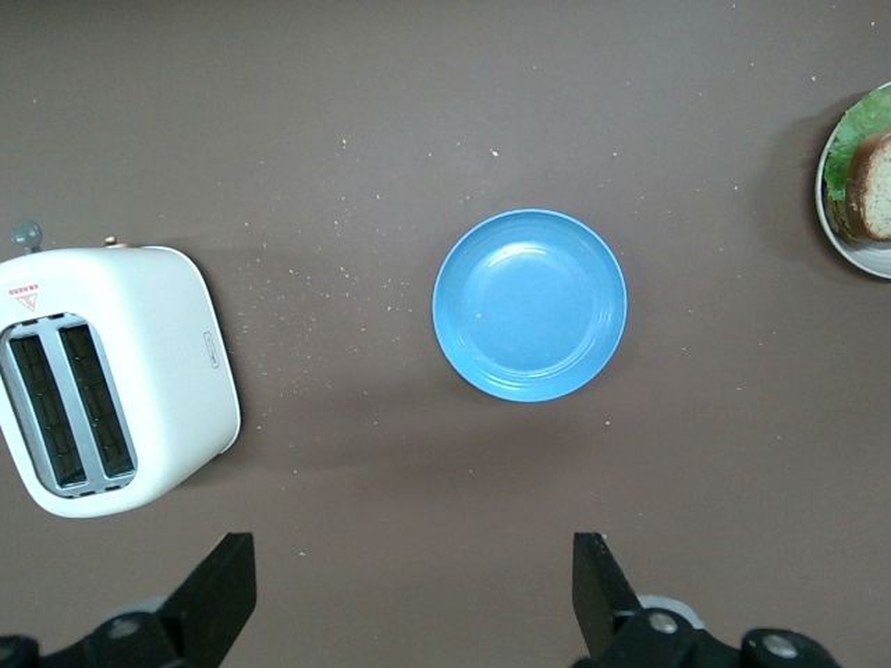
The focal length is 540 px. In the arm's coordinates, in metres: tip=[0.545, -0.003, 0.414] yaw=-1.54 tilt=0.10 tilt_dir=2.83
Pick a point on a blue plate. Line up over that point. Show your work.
Blue plate: pixel (531, 299)
Where the gripper would land: (452, 330)
Error right in the picture ≈ 0.083 m
Error up in the picture ≈ 0.030 m
Picture right, in the arm's axes = (cos(yaw), sin(yaw)) = (cos(-1.54), sin(-1.54)) = (0.031, -1.000)
Picture up, in the arm's axes = (-sin(yaw), cos(yaw)) = (1.000, 0.031)
Move = error right × picture right + error up × picture up = 0.083 × (0.031, -1.000) + 0.030 × (1.000, 0.031) = (0.033, -0.082) m
Target = tip + move = (0.545, -0.003) + (0.033, -0.082) = (0.578, -0.085) m
Distance to move = √(0.033² + (-0.082)²) = 0.088 m
Lined up before the move (within 0.02 m)? 0.088 ≥ 0.02, so no
